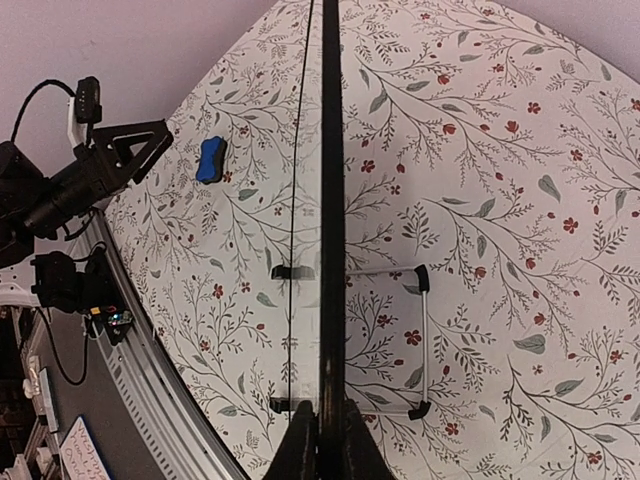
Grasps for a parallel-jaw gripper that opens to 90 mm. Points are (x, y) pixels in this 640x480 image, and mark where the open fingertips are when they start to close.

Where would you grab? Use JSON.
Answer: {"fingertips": [[195, 183], [227, 179]]}

